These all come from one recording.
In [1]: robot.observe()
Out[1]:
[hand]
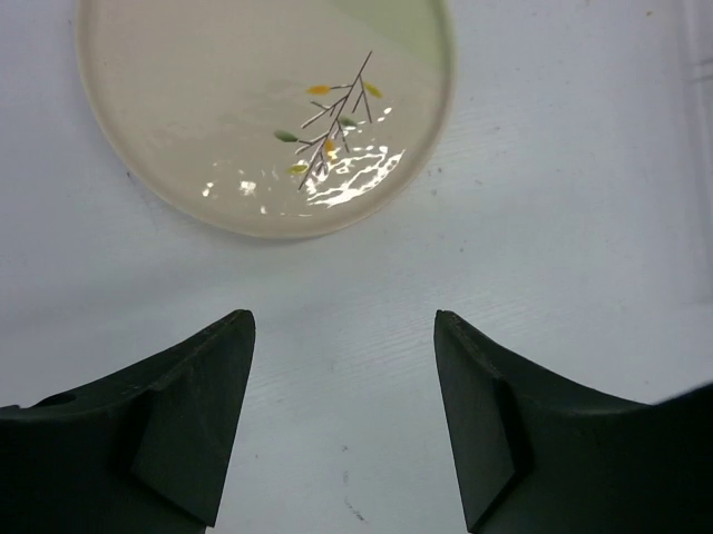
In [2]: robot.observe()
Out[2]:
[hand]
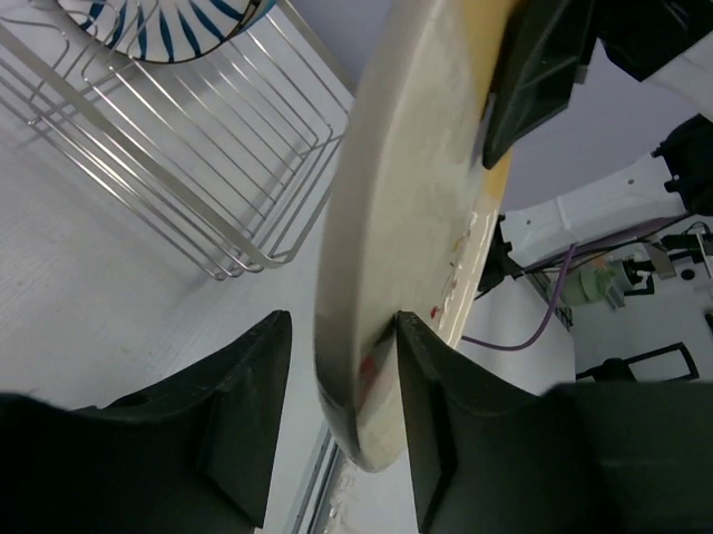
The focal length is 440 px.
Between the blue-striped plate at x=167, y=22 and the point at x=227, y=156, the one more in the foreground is the blue-striped plate at x=167, y=22.
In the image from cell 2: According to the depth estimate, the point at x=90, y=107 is 28.2 centimeters from the camera.
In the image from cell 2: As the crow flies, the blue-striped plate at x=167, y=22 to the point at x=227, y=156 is 13.7 centimeters.
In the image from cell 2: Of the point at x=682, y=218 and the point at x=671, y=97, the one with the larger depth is the point at x=671, y=97.
